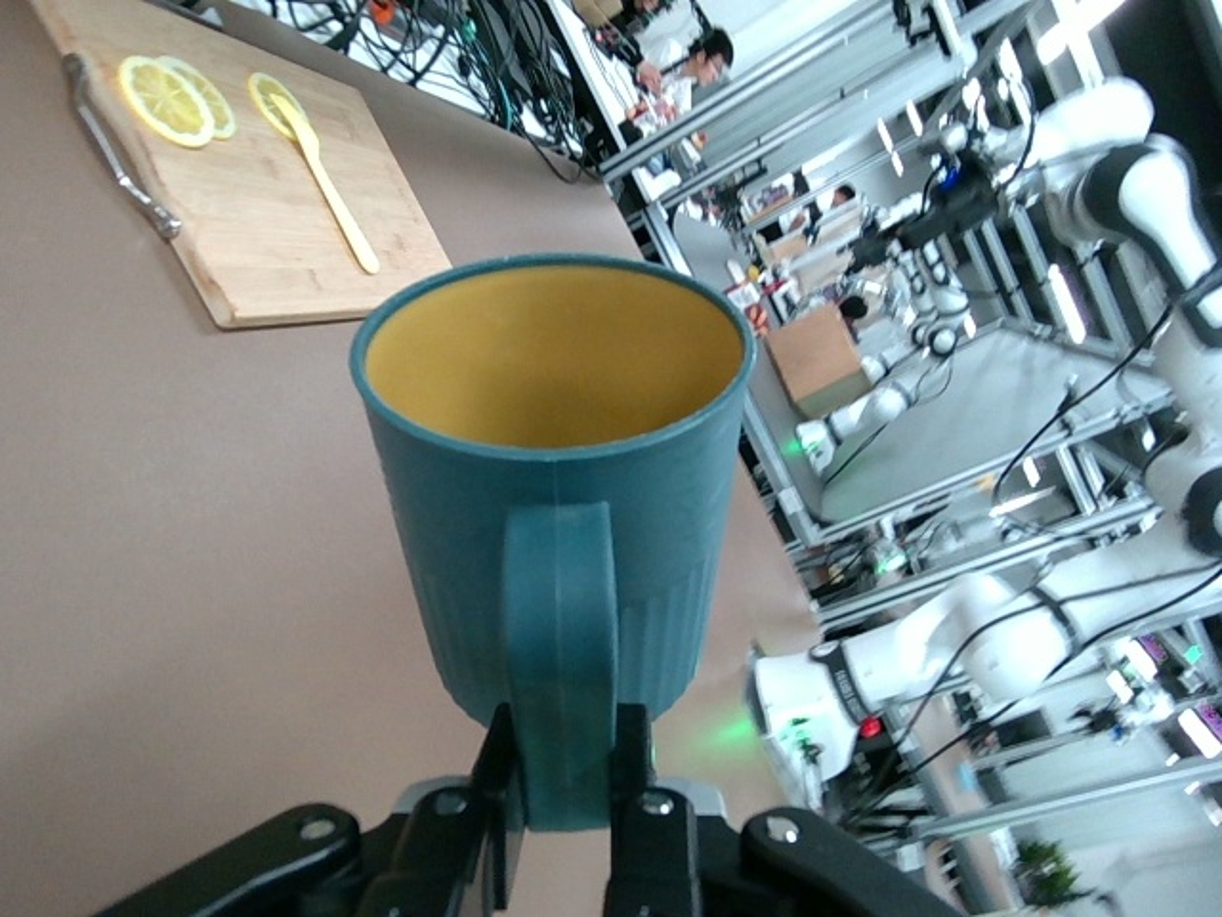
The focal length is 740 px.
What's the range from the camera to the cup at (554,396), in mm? Roughly 192 millimetres.
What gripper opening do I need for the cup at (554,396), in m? Roughly 0.067 metres.
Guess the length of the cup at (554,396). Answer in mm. Roughly 111 millimetres.
